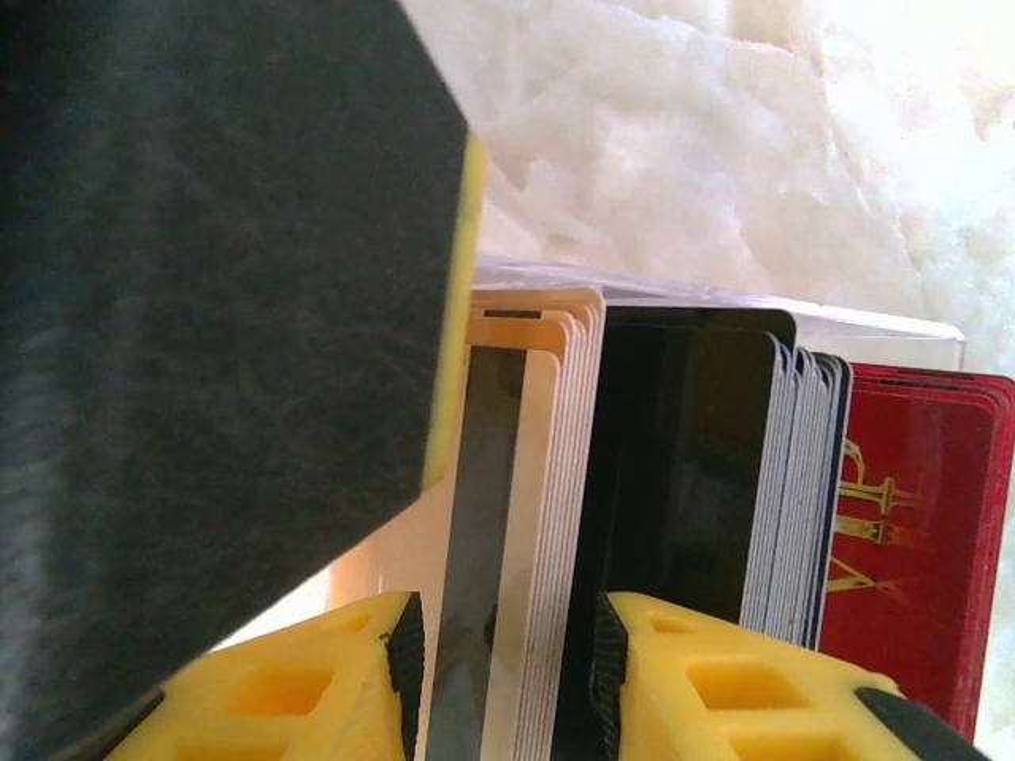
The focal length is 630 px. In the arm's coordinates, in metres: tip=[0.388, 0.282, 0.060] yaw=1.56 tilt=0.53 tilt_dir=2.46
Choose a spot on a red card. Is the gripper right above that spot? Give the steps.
Red card: at (928, 451)
Going straight down, the gripper lands at: (511, 622)
Offset right in the image ≈ 0.064 m
Offset up in the image ≈ 0.025 m
Image right, in the arm's axes = (cos(yaw), sin(yaw)) = (cos(1.56), sin(1.56)) = (0.011, 1.000)
Image up, in the arm's axes = (-sin(yaw), cos(yaw)) = (-1.000, 0.011)
Move = offset right × image right + offset up × image up = 0.064 × (0.011, 1.000) + 0.025 × (-1.000, 0.011) = (-0.024, 0.064) m
New position = tip + move = (0.388, 0.282) + (-0.024, 0.064) = (0.364, 0.346) m
Length of the move = √((-0.024)² + 0.064²) = 0.068 m
Lined up (within 0.02 m)? 0.068 ≥ 0.02, so no
